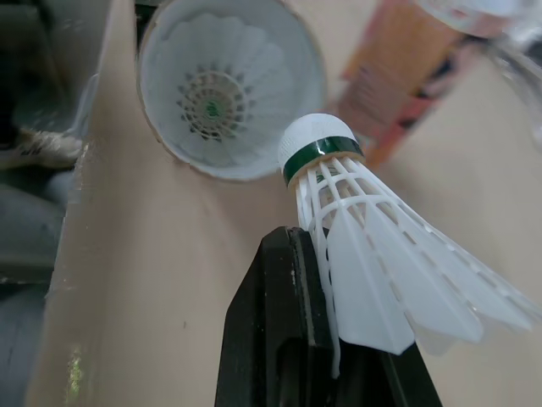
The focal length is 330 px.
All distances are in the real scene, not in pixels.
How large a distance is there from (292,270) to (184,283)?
14.8cm

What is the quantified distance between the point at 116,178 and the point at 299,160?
16.1 cm

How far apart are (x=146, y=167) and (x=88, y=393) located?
136 millimetres

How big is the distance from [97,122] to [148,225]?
0.087 metres

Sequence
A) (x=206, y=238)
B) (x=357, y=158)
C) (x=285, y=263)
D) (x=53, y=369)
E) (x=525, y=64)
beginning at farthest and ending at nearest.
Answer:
(x=525, y=64)
(x=206, y=238)
(x=53, y=369)
(x=357, y=158)
(x=285, y=263)

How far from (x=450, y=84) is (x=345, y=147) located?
4.91 inches

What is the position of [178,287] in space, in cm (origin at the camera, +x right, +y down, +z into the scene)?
(-5.6, 4.8, 19.7)

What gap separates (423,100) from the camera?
0.637 feet

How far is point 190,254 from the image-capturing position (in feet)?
0.685

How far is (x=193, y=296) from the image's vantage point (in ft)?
0.646

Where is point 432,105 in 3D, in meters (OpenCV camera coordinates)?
(0.095, -0.059, 0.196)

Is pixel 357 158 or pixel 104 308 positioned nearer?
pixel 357 158

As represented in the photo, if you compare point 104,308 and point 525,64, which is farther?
point 525,64

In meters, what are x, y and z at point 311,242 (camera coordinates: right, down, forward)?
(0.009, 0.008, 0.075)

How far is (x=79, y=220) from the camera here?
0.199 meters

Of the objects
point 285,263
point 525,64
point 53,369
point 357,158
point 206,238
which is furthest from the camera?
point 525,64

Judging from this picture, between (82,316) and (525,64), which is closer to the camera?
(82,316)

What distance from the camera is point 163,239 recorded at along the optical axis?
8.19 inches

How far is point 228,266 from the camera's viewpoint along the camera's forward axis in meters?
0.213

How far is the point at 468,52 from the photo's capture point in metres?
0.168

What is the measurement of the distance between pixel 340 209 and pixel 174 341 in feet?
0.477

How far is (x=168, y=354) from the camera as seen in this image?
0.178 metres

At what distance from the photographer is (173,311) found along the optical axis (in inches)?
7.47
